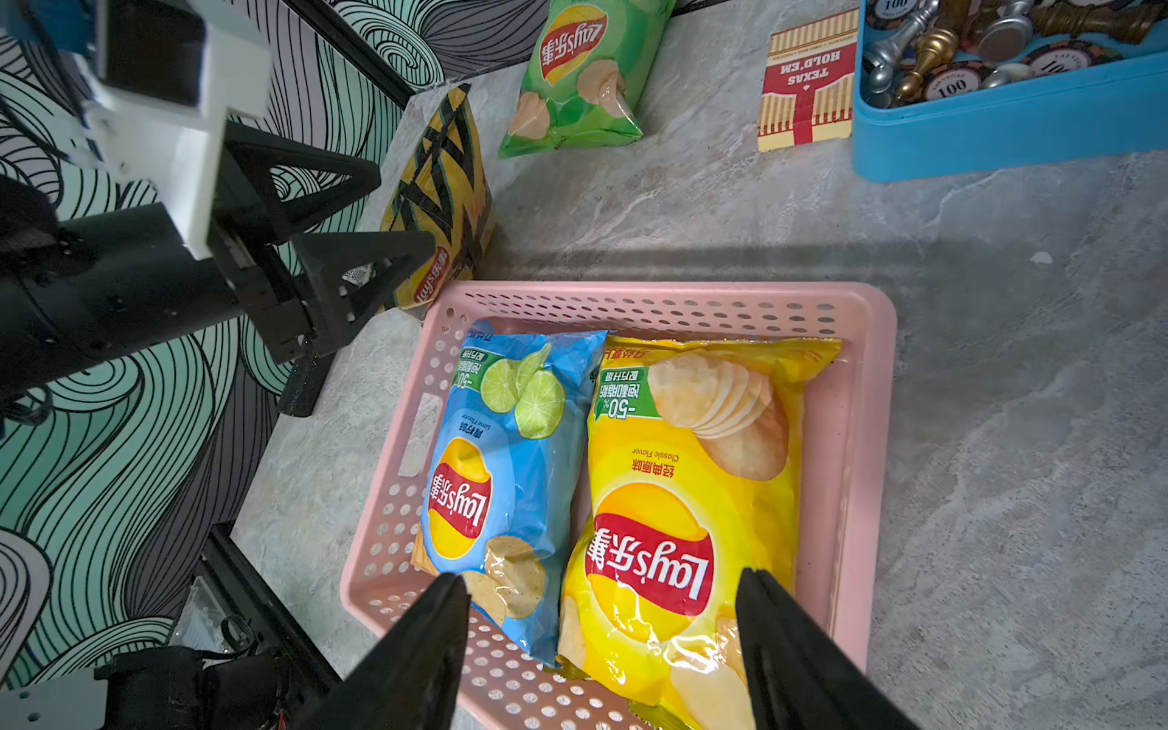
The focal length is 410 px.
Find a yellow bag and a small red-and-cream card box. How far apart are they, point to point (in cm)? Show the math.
Yellow bag: at (695, 421), depth ≈ 23.2 cm
Small red-and-cream card box: at (809, 79), depth ≈ 30.5 cm
Difference in the image plane ≈ 24.9 cm
Depth difference = 30.5 - 23.2 = 7.3 cm
Total distance = √(difference in the image plane² + depth difference²) = √(24.9² + 7.3²) = 25.9 cm
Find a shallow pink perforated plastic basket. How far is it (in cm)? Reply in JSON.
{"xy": [508, 693], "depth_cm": 23.5}
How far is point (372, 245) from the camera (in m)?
0.25
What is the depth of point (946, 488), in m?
0.22
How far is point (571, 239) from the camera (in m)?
0.40
